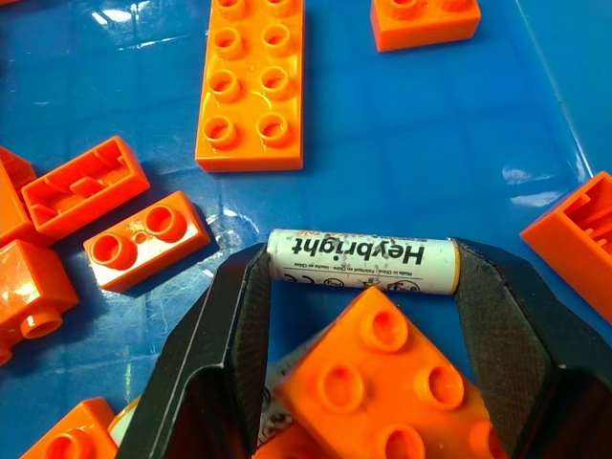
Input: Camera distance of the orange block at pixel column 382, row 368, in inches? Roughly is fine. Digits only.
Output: 3
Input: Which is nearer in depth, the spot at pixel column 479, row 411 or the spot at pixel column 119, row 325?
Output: spot at pixel column 479, row 411
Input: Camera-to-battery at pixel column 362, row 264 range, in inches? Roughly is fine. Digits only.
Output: 4
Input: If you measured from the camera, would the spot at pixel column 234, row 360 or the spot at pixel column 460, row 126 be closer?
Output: spot at pixel column 234, row 360
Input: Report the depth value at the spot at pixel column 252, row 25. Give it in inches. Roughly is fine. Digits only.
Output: 5
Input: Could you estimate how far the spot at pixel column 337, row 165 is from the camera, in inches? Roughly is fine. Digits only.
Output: 5
